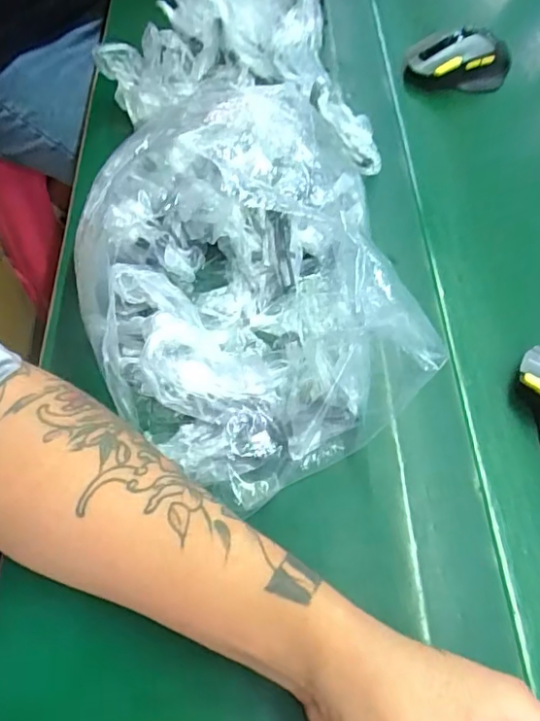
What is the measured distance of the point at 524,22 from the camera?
42.07 inches

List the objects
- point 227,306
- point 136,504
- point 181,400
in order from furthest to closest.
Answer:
point 227,306, point 181,400, point 136,504

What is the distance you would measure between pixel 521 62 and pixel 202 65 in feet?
3.27

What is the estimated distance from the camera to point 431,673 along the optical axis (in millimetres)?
236

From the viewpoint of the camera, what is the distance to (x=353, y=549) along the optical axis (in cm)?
33.0

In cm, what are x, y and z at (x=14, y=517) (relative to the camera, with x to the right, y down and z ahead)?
(-13.2, 8.1, 28.1)

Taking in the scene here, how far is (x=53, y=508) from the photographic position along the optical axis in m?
0.28

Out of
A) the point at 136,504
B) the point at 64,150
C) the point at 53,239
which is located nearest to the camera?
the point at 136,504

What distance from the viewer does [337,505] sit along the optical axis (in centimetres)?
34.2

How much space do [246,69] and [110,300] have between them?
0.22m

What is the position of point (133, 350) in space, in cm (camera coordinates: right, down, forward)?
(-9.5, -0.7, 37.7)

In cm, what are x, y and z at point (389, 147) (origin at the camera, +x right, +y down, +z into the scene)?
(11.3, -20.1, 51.1)

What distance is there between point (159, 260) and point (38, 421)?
145 mm

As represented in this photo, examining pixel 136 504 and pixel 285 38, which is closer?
pixel 136 504

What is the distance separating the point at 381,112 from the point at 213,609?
0.45m

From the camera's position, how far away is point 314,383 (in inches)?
14.35

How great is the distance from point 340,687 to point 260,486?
13.1 centimetres

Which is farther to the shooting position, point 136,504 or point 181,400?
point 181,400

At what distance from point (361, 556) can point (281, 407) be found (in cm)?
10.3

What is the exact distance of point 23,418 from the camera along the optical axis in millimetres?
287

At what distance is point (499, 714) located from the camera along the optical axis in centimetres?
23.0

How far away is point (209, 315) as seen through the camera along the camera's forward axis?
0.39 meters

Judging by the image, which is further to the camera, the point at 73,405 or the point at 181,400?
the point at 181,400
